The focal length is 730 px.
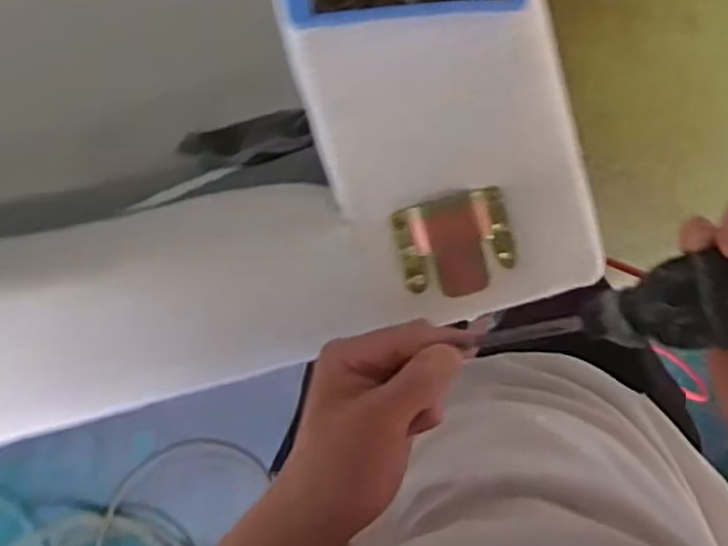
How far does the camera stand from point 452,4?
41.5 cm

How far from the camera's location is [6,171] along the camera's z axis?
1334 millimetres

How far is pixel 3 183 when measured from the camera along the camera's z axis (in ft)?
4.402

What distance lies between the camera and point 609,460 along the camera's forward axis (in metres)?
0.477

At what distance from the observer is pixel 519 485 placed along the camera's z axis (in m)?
0.443

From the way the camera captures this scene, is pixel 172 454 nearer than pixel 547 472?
No

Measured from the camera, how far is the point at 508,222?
48.1 cm

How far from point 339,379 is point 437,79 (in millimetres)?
189

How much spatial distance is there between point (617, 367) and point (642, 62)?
875 millimetres

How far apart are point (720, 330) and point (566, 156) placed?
0.197 metres

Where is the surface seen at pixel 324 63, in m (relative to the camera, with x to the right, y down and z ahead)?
(-0.022, -0.131, 0.451)

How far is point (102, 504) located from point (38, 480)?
15.5 cm

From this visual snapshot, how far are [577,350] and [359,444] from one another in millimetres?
282

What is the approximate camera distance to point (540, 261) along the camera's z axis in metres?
0.483

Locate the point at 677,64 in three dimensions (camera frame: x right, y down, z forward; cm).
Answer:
(58.8, -38.8, 125.6)

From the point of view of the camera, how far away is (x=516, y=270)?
0.483m

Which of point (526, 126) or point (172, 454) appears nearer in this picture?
point (526, 126)

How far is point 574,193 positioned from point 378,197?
132 millimetres

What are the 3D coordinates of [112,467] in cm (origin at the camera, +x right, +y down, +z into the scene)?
(-57.2, 44.7, 194.3)

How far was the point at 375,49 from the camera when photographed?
437mm
